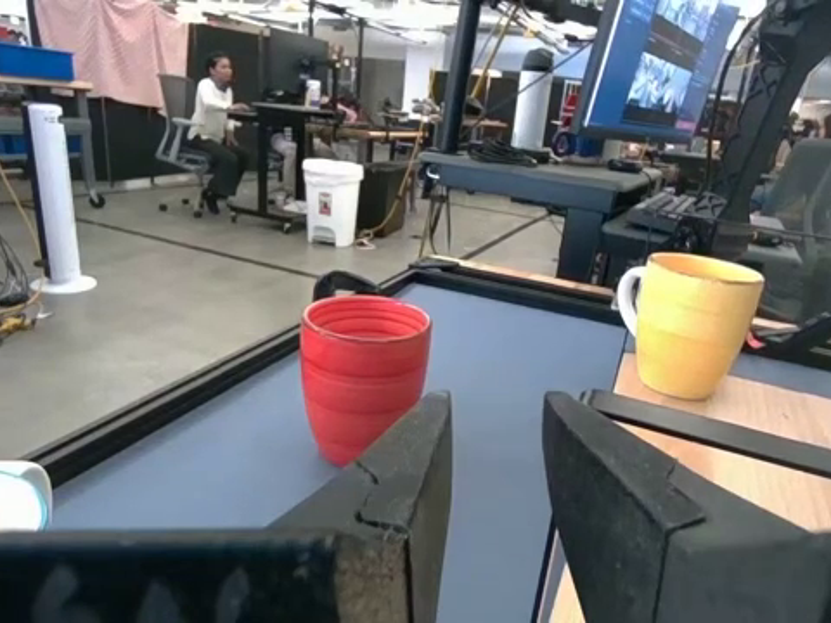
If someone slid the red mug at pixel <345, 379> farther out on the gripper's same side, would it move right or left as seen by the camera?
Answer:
left
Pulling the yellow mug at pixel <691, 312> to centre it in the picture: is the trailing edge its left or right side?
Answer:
right
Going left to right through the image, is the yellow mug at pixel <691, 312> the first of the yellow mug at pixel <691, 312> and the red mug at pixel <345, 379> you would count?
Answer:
no
